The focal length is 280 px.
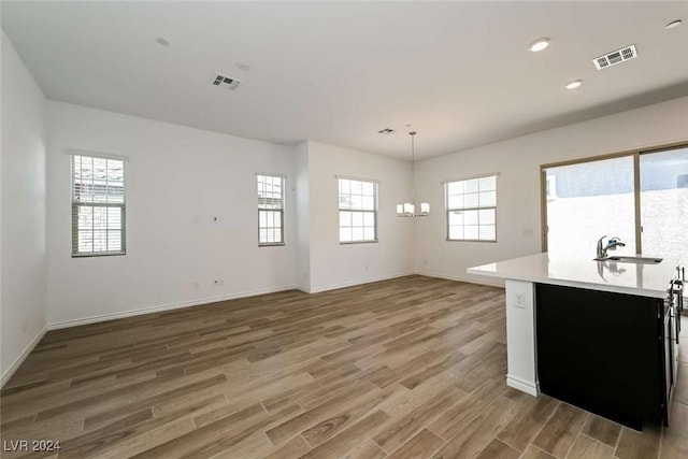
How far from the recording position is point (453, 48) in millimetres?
2729

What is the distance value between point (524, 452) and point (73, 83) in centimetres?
550

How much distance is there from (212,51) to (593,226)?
20.3 ft

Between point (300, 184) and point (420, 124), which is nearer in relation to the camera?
point (420, 124)

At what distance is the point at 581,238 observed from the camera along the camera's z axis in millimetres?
4891

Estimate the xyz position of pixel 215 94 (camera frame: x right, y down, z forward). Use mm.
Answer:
(-1677, -1768, 3609)

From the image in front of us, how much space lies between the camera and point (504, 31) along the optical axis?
8.20ft

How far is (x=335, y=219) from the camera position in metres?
5.94

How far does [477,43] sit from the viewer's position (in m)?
2.66

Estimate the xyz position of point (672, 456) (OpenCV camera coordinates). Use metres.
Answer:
(1.79, 1.23, 1.50)

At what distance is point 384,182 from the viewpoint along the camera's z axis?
271 inches

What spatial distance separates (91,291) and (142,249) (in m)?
0.82

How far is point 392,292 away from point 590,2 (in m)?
4.54

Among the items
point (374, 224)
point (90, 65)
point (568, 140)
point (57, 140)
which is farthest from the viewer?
point (374, 224)

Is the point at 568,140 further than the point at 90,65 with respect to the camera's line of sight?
Yes

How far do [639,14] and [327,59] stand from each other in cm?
271

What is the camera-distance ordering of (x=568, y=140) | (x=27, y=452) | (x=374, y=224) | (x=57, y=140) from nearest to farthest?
1. (x=27, y=452)
2. (x=57, y=140)
3. (x=568, y=140)
4. (x=374, y=224)

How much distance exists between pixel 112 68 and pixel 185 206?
219 centimetres

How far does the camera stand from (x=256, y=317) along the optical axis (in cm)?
405

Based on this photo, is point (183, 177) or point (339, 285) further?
point (339, 285)

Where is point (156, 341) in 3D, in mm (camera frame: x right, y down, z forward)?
(-2201, 1311, 3244)

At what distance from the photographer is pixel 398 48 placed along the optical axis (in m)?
2.72

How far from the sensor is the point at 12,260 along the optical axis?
8.49 ft
